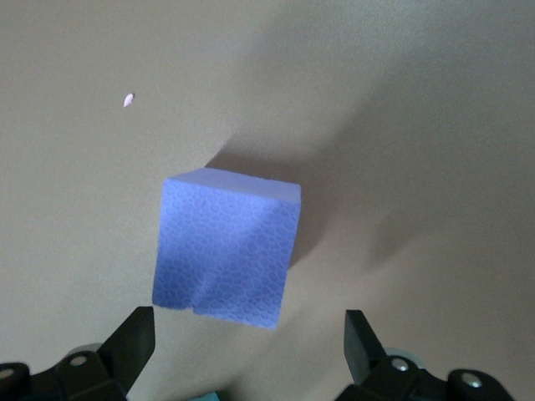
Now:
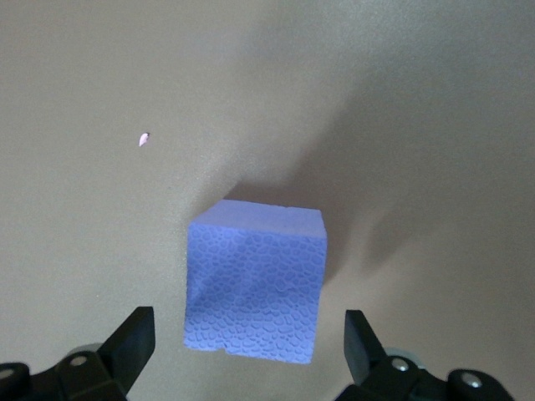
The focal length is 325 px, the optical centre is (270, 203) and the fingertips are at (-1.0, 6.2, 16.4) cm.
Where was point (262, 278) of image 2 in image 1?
[234, 240]
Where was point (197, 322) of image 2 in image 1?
[167, 280]
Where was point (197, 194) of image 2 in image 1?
[179, 160]
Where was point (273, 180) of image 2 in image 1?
[259, 156]
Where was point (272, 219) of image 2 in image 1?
[251, 186]
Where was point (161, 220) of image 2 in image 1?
[141, 185]
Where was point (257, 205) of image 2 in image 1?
[238, 175]
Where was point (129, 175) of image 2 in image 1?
[111, 136]
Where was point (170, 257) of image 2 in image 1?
[148, 222]
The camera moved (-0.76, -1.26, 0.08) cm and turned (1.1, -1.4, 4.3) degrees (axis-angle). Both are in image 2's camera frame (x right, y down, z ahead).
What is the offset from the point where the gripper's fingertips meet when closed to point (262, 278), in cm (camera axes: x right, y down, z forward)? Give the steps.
Match in image 1: (234, 240)
Lens distortion: small
Without the rotation = (234, 240) rotated by (-1.1, 1.4, -4.3) degrees = (245, 249)
Disparity in y = 249 − 278 = -29 px
Pixels from centre = 249 − 203 = 46 px
Depth = (focal length × move down − pixels from centre × move ahead) / disparity = (325 × (-1.26) − 46 × 0.08) / (-29) = (-409.5 − 3.68) / (-29) = -413.18 / (-29) = 14.2 cm
Right of the camera = (x − centre x) × depth / focal length = (262 − 270) × 14.2 / 325 = -0.3 cm
Down from the camera = (y − centre y) × depth / focal length = (278 − 203) × 14.2 / 325 = 3.3 cm
Offset = (right, down, depth) − fingertips = (-0.3, 3.3, 14.2) − (-1.0, 6.2, 16.4) = (0.7, -2.9, -2.2) cm
Would closing now pinch that exact spot? no
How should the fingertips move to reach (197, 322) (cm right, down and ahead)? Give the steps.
Match in image 1: (167, 280)
Lens distortion: small
Without the rotation = (167, 280) rotated by (-1.1, 1.4, -4.3) degrees = (181, 293)
Disparity in y = 293 − 322 = -29 px
Pixels from centre = 293 − 203 = 90 px
Depth = (focal length × move down − pixels from centre × move ahead) / disparity = (325 × (-1.26) − 90 × 0.08) / (-29) = (-409.5 − 7.2) / (-29) = -416.7 / (-29) = 14.4 cm
Right of the camera = (x − centre x) × depth / focal length = (197 − 270) × 14.4 / 325 = -3.2 cm
Down from the camera = (y − centre y) × depth / focal length = (322 − 203) × 14.4 / 325 = 5.3 cm
Offset = (right, down, depth) − fingertips = (-3.2, 5.3, 14.4) − (-1.0, 6.2, 16.4) = (-2.2, -0.9, -2.0) cm
Would closing now pinch that exact spot? maybe
